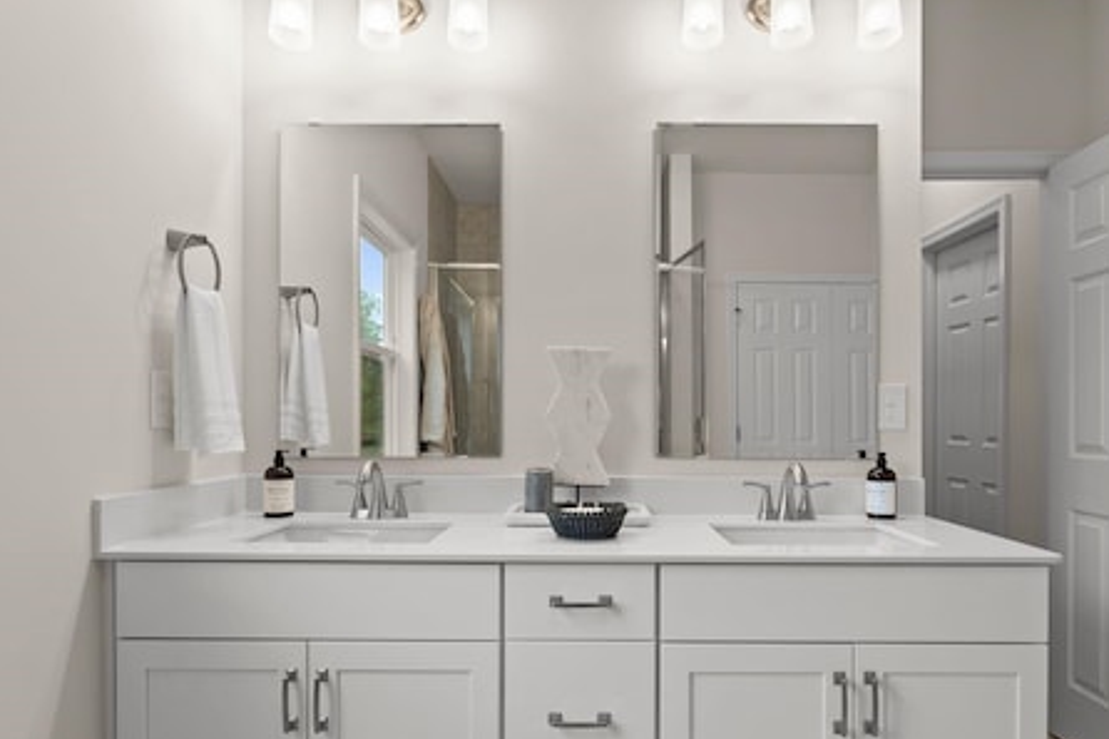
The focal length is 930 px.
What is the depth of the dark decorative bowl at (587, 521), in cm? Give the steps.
Endpoints: (547, 517), (626, 517)
Physical size ~ 16.2 cm
Size in pixels = 626 - 547 = 79 px
Distance = focal length * physical size / size in pixels = 930 * 16.2 / 79 = 190.7 cm
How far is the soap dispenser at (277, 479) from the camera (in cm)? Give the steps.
Endpoints: (278, 448), (278, 518)
Physical size ~ 16.9 cm
Size in pixels = 518 - 448 = 70 px
Distance = focal length * physical size / size in pixels = 930 * 16.9 / 70 = 224.5 cm
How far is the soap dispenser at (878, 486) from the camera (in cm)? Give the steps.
Endpoints: (881, 451), (881, 519)
Physical size ~ 16.7 cm
Size in pixels = 519 - 451 = 68 px
Distance = focal length * physical size / size in pixels = 930 * 16.7 / 68 = 228.4 cm
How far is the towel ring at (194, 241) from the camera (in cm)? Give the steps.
Endpoints: (185, 231), (185, 292)
Physical size ~ 13.3 cm
Size in pixels = 292 - 231 = 61 px
Distance = focal length * physical size / size in pixels = 930 * 13.3 / 61 = 202.8 cm
